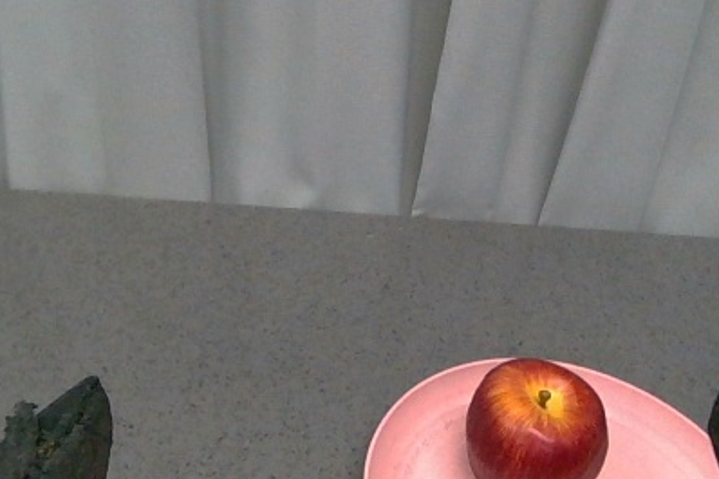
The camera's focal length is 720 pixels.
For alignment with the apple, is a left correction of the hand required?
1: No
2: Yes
1: No
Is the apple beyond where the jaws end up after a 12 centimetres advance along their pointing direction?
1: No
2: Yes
2: Yes
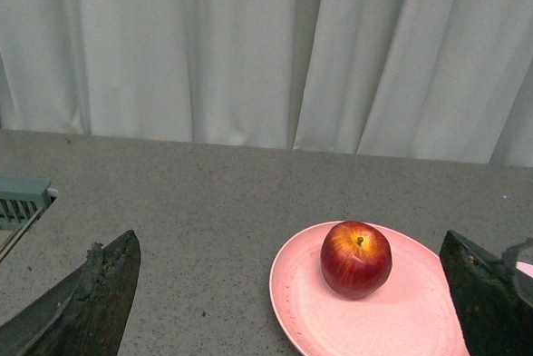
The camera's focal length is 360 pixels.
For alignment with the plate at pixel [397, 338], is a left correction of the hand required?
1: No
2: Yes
1: No
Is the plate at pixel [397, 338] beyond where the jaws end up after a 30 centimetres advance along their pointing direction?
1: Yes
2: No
2: No
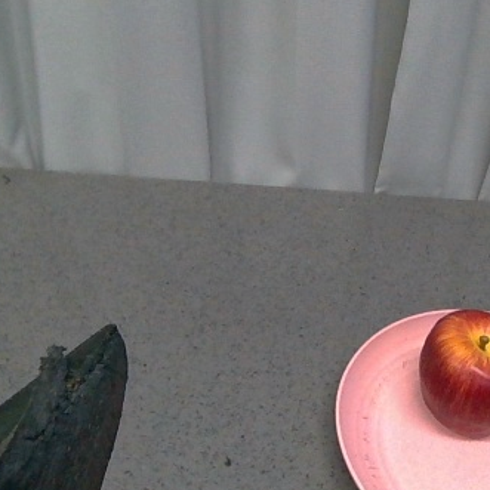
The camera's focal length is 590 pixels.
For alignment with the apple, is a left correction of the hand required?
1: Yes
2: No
2: No
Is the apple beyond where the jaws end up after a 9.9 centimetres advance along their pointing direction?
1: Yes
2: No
1: Yes
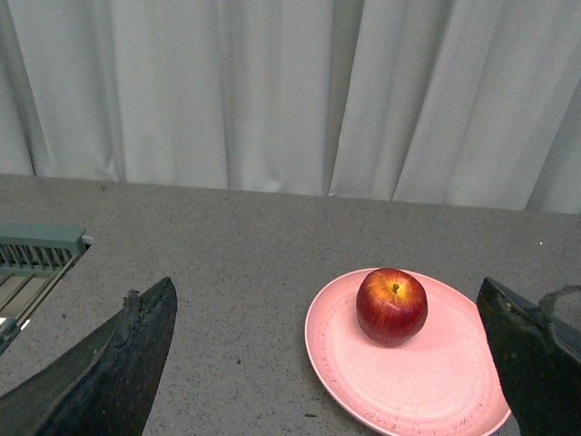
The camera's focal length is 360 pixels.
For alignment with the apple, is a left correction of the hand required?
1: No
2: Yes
1: No
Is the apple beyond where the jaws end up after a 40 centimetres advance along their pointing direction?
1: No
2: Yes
1: No
